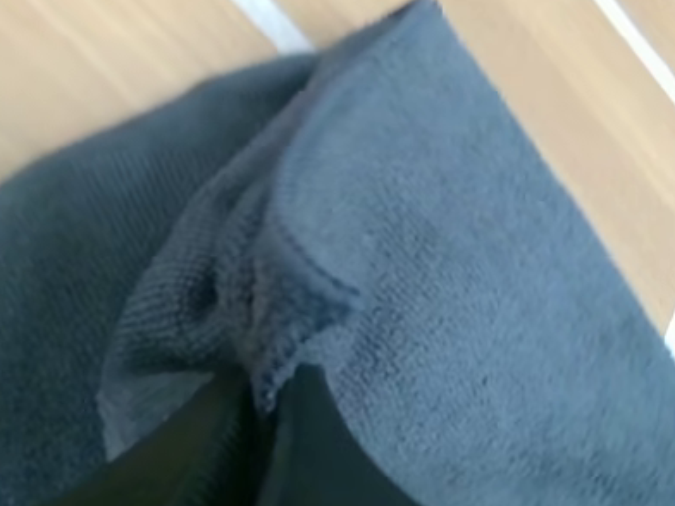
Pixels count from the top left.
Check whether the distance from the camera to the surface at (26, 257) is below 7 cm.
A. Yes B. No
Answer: B
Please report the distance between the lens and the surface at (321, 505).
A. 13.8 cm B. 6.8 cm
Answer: B
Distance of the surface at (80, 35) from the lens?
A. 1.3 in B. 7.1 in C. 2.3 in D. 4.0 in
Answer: B
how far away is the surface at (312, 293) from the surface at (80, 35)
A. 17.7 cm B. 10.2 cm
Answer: B
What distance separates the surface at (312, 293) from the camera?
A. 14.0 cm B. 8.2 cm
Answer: A
